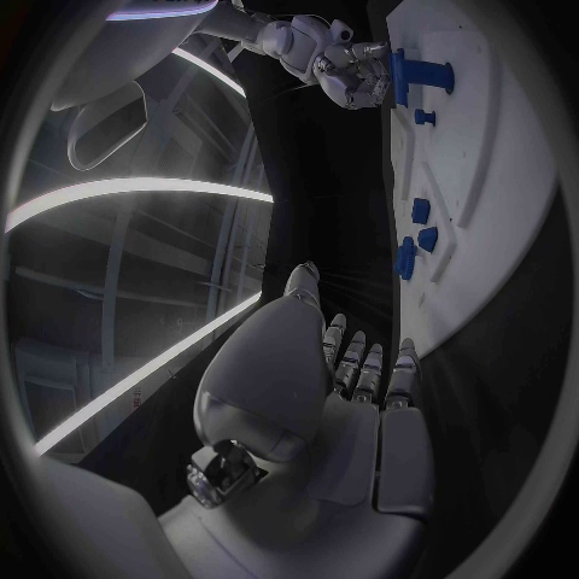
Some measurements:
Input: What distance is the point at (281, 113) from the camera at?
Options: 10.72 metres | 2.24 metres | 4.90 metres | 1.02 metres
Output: 1.02 metres
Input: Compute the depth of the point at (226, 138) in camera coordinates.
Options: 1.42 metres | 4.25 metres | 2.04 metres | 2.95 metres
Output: 2.04 metres
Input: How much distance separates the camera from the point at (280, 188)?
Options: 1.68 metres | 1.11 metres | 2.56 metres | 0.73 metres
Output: 1.68 metres
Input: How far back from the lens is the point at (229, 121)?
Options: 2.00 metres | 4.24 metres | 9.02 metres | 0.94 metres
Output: 2.00 metres
